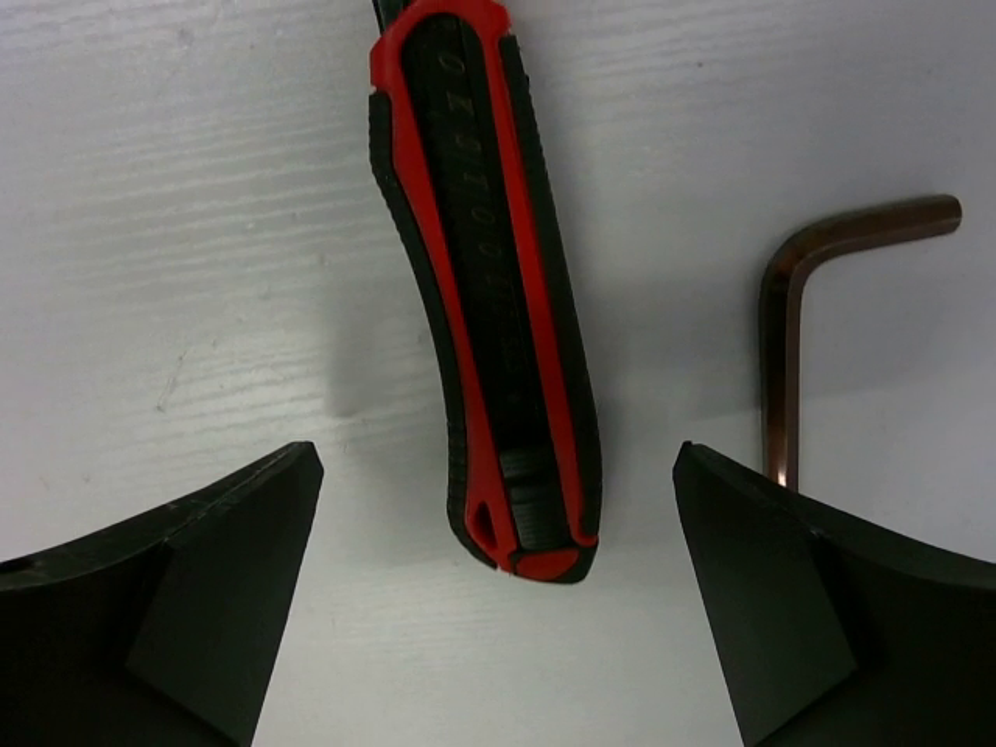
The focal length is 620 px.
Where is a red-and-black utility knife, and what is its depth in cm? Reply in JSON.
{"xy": [455, 139], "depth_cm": 11.2}
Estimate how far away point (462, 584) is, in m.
0.187
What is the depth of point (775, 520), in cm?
9.3
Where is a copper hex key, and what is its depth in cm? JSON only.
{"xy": [894, 224], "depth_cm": 12.8}
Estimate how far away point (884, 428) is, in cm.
15.8
